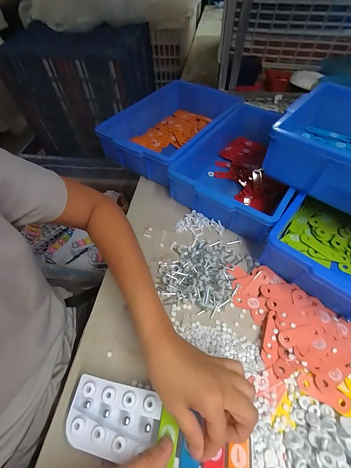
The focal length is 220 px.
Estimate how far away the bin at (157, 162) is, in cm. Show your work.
Edges: (96, 133), (240, 100)
True size: about 42.3 cm
Apparent size = sqrt((240 - 96)^2 + (133 - 100)^2) = 148 px
Distance = focal length * true size / apparent size = 220 * 42.3 / 148 = 62.9 cm
